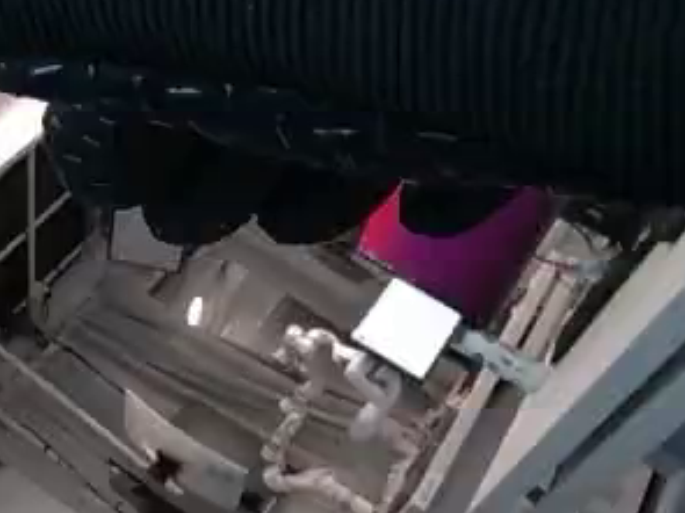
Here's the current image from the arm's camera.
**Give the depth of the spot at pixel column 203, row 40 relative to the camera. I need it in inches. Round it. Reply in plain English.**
The spot at pixel column 203, row 40 has a depth from the camera of 3 in.

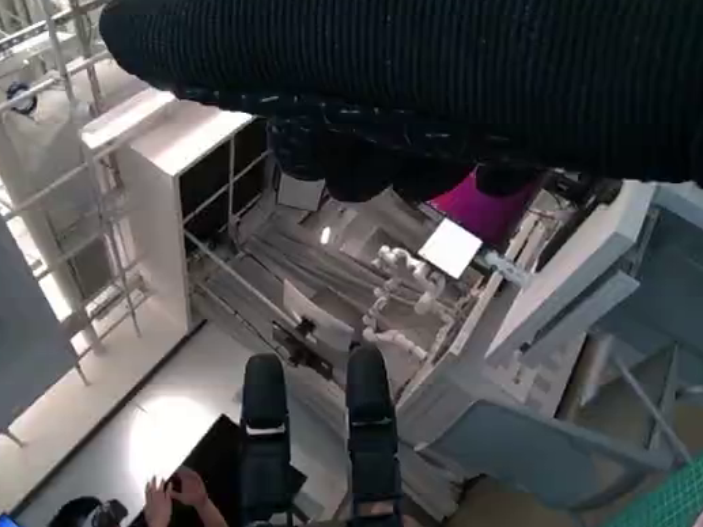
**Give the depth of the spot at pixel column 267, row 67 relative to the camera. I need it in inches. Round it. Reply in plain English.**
The spot at pixel column 267, row 67 has a depth from the camera of 3 in.

